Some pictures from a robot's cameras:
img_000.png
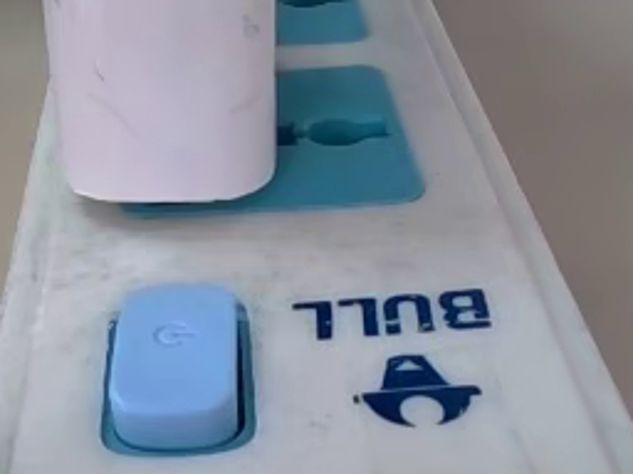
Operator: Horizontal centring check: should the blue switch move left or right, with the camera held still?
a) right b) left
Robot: a
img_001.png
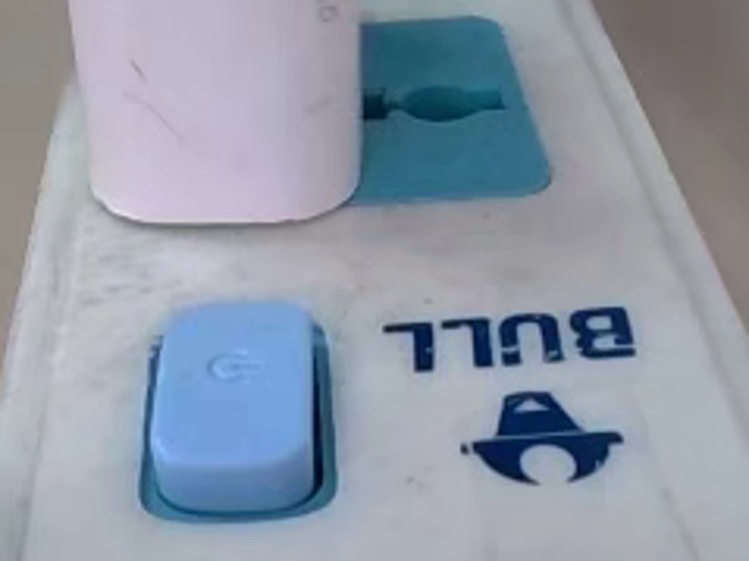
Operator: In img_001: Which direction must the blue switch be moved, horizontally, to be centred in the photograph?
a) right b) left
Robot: a
